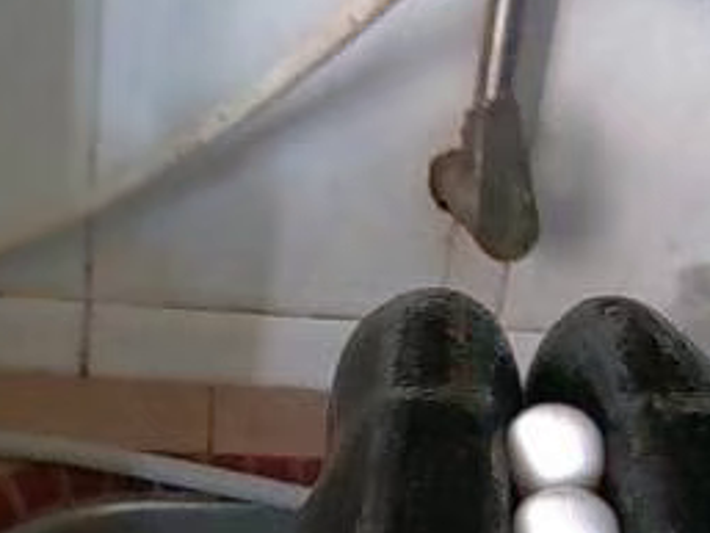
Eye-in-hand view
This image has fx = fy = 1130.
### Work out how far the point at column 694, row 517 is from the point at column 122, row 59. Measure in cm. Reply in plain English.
The real-world distance between the point at column 694, row 517 and the point at column 122, row 59 is approximately 41.4 cm.

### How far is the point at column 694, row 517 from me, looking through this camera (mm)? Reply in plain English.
Measured from the camera, the point at column 694, row 517 is 66 mm away.

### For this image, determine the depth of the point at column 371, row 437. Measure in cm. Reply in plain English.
Along the camera's viewing axis, the point at column 371, row 437 is 7.5 cm out.

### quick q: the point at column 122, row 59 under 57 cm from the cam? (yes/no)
Yes.

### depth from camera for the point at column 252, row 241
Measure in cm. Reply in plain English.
The point at column 252, row 241 appears at a camera distance of 48.7 cm.

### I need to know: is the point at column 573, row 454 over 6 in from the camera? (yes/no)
No.

